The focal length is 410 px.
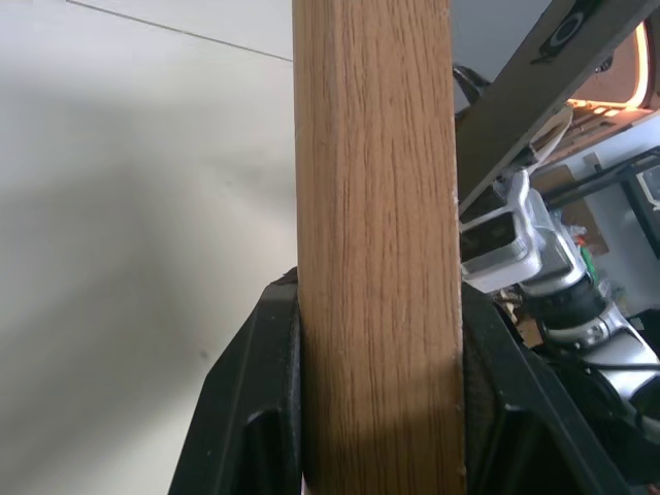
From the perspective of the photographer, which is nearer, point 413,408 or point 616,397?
point 413,408

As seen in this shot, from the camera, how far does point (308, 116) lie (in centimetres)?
8.1

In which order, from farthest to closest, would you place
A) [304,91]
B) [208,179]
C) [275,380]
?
1. [208,179]
2. [304,91]
3. [275,380]

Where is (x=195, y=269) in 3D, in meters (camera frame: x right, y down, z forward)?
(-0.075, 0.011, 0.226)

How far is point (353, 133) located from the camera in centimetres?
7.5

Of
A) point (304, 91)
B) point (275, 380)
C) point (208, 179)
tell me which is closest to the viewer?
point (275, 380)

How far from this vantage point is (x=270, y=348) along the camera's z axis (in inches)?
2.69

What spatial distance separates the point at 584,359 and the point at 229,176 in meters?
0.294

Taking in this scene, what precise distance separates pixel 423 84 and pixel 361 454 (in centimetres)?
6.8

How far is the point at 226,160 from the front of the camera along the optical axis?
0.947 ft

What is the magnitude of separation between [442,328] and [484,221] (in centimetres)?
17.2

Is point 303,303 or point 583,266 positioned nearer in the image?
point 303,303

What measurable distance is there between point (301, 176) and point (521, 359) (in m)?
0.052

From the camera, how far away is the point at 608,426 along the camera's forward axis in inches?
11.60

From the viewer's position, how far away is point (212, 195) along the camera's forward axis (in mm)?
263

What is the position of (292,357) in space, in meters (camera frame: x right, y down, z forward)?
(-0.006, 0.018, 0.067)

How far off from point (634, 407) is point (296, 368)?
0.332 m

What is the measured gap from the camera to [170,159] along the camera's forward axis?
0.246 metres

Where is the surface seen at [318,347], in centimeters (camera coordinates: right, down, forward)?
(-0.2, 1.7, 7.1)

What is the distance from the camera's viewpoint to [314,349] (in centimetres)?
7.2

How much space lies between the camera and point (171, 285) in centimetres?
21.0

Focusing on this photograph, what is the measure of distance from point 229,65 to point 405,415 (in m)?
0.349

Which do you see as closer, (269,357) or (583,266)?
(269,357)
